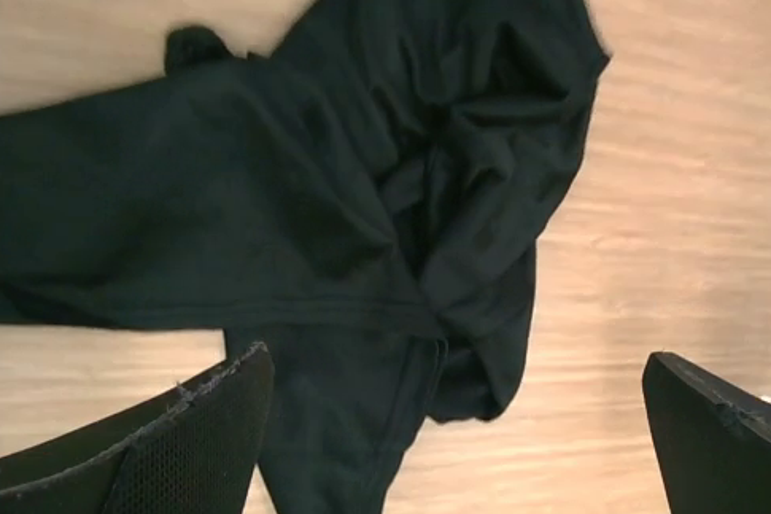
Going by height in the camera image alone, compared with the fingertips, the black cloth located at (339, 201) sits higher.
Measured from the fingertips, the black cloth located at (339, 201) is 18.3cm away.
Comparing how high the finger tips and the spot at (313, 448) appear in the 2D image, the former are higher.
